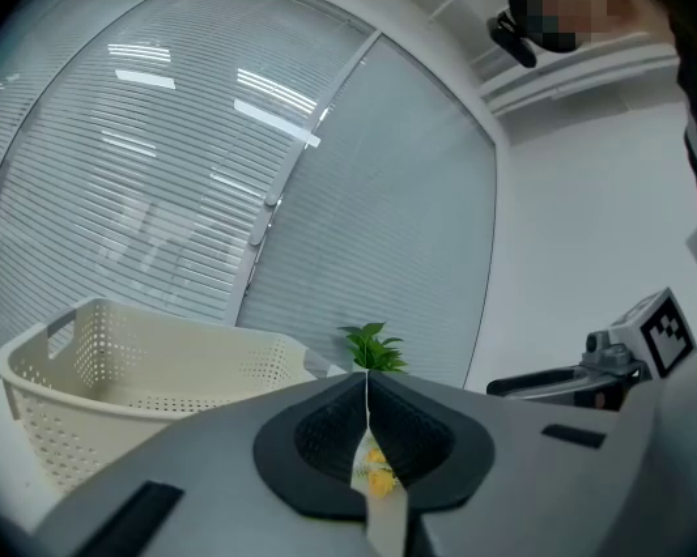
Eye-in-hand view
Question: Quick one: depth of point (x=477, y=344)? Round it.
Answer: 89 cm

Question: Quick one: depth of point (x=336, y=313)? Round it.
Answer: 57 cm

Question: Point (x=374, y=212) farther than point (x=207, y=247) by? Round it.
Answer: 21 cm

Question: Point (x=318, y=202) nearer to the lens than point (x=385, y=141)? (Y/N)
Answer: Y

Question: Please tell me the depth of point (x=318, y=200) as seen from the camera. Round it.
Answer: 54 cm

